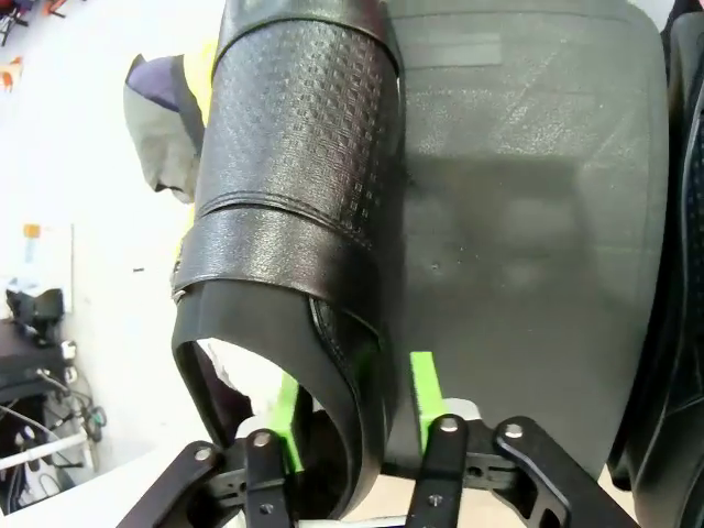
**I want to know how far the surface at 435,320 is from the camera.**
18.8 cm

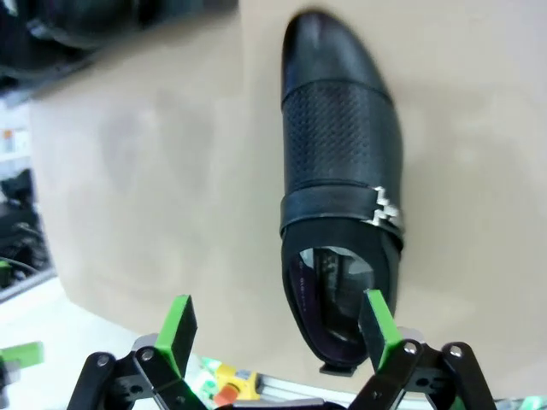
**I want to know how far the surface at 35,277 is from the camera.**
202.2 cm

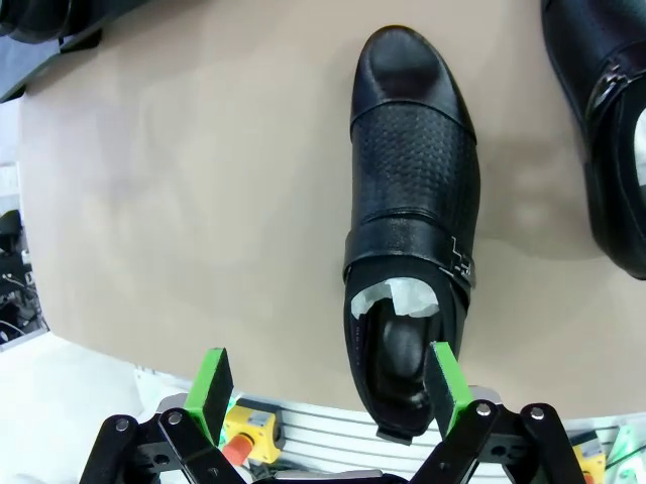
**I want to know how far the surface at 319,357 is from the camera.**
32.2 cm

